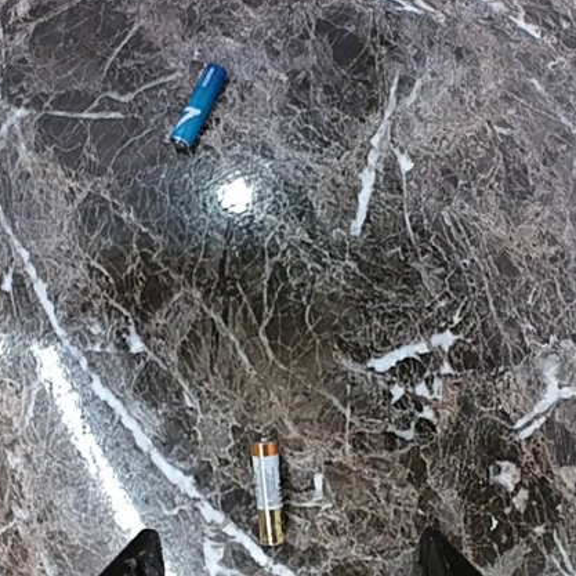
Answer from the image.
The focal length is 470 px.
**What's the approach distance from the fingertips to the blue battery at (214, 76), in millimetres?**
158 millimetres more.

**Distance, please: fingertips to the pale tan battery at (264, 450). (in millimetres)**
Around 83 millimetres, I'd say.

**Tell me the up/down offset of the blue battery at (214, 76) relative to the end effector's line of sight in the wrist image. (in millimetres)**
Just 100 millimetres up.

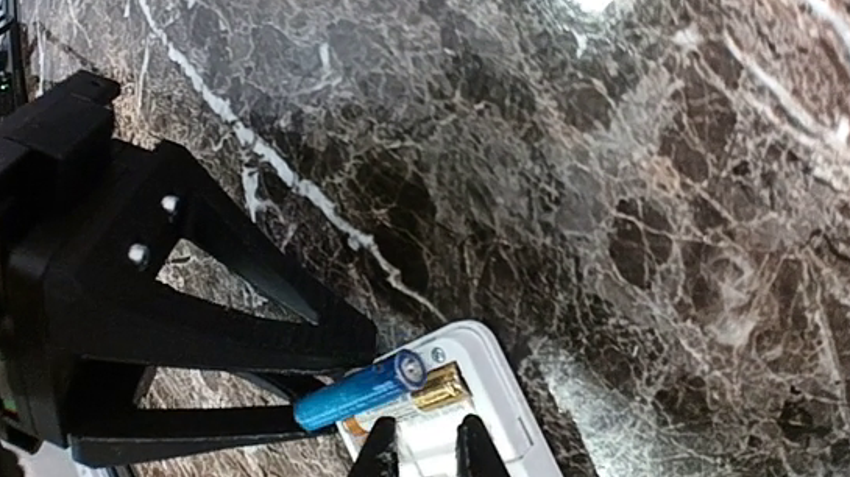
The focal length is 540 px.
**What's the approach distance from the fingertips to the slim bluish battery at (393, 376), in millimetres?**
24 millimetres more.

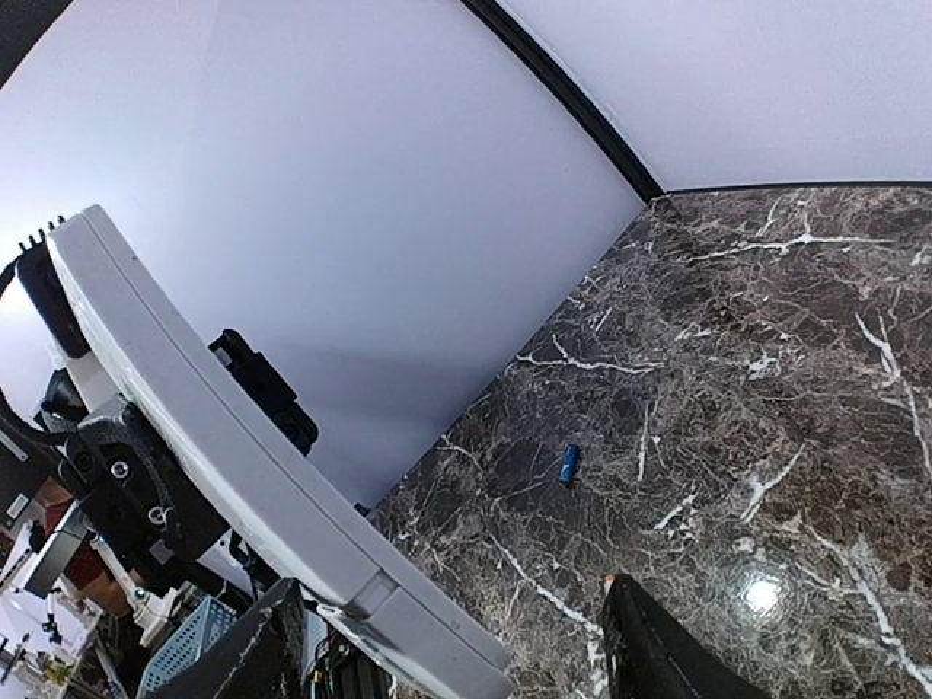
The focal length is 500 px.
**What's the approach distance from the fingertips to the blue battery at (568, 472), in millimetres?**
305 millimetres more.

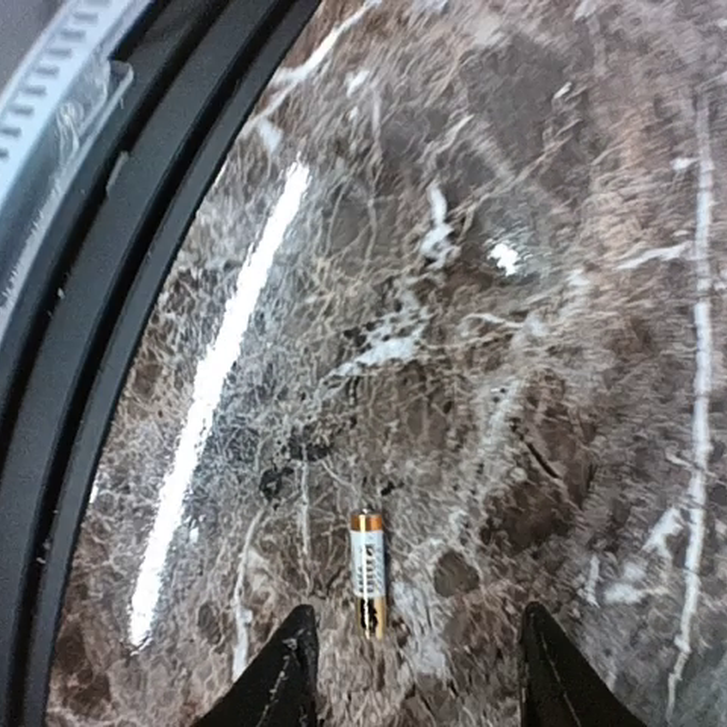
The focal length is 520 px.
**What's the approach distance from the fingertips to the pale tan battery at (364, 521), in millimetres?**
58 millimetres more.

